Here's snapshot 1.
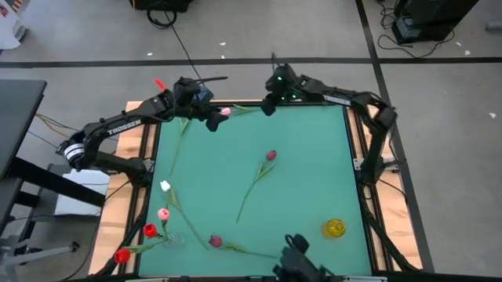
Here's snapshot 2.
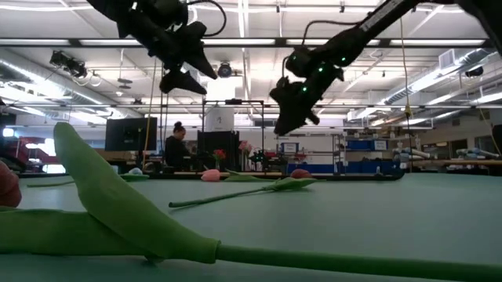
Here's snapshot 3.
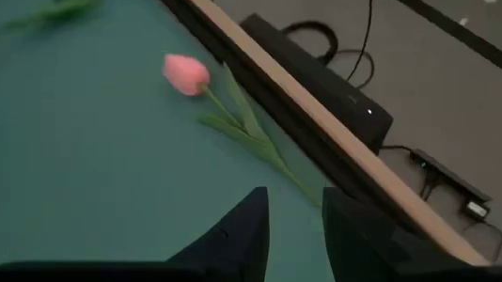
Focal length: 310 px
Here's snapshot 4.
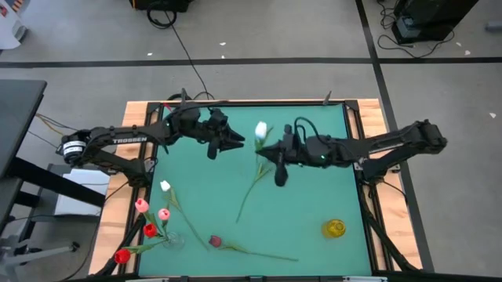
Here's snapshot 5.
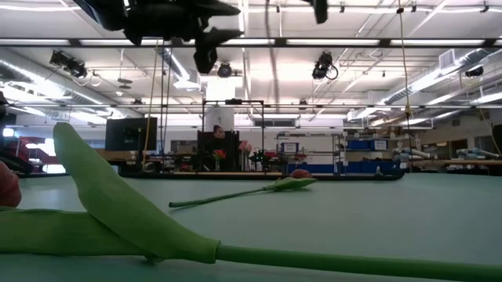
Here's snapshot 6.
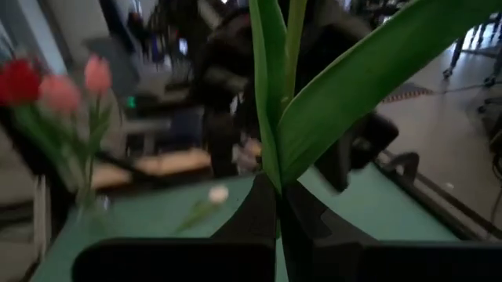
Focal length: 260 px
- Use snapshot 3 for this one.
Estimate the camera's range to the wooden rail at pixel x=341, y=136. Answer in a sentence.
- The depth is 23.9 cm.
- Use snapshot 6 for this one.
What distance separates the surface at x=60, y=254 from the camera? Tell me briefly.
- Looks like 46.7 cm.
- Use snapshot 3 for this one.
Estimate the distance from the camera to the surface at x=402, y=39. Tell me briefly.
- Roughly 110.9 cm.
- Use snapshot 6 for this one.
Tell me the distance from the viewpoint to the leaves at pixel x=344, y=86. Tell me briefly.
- Depth: 9.2 cm.
